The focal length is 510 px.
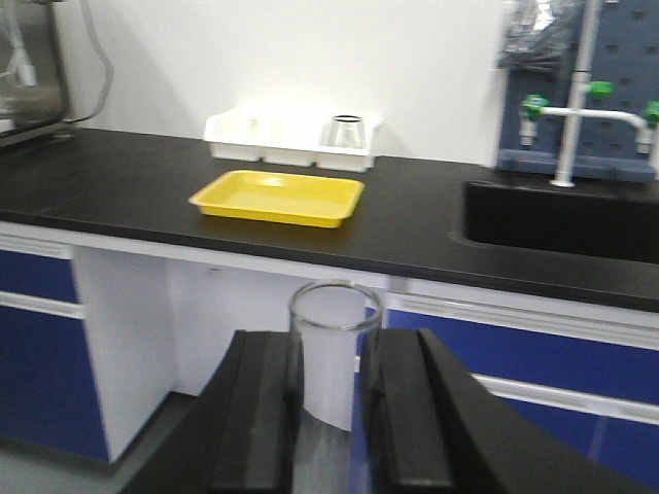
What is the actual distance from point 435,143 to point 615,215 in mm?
519

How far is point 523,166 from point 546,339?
63.2 centimetres

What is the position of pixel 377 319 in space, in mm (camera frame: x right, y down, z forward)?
(10, 19, 109)

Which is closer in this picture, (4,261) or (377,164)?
(4,261)

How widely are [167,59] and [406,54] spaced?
75.5 centimetres

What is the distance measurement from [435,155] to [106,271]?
965 millimetres

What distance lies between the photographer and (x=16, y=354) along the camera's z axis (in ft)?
4.022

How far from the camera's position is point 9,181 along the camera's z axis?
1.222 meters

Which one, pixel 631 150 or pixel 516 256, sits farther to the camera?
pixel 631 150

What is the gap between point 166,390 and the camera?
61.37 inches

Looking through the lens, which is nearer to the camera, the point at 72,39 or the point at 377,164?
the point at 377,164

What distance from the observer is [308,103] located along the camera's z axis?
1.576 m

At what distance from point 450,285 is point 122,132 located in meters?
1.336

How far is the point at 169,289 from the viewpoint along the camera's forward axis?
1489mm

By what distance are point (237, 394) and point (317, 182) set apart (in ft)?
3.708

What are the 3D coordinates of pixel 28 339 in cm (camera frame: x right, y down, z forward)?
(-70.3, 25.6, 119.8)

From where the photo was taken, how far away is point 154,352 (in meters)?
1.461

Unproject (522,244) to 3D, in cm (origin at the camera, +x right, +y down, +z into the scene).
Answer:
(51.0, 3.8, 134.6)

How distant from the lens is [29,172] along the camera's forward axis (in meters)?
1.296

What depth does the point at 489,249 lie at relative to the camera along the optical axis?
0.944 m

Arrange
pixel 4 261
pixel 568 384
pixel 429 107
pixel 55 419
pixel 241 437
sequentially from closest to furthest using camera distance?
1. pixel 241 437
2. pixel 568 384
3. pixel 4 261
4. pixel 55 419
5. pixel 429 107

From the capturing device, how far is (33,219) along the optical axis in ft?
3.385

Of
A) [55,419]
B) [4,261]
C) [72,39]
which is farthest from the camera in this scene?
[72,39]
